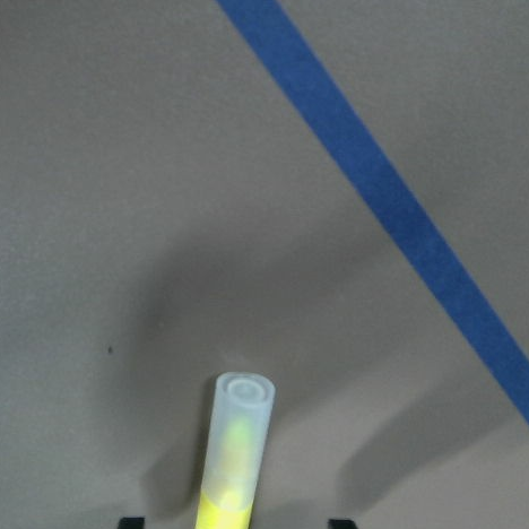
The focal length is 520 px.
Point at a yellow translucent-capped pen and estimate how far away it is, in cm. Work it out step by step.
Pixel: (232, 471)
Opposite edges: (206, 450), (262, 458)
Size in the image = √((262 - 206)² + (458 - 450)²) = 57 px
Real size ≈ 1.6 cm
Distance from the camera = focal length × real size / size in the image = 520 × 1.6 / 57 = 14.6 cm
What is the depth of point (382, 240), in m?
0.13
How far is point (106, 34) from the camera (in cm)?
11.4
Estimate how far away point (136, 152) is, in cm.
12.4
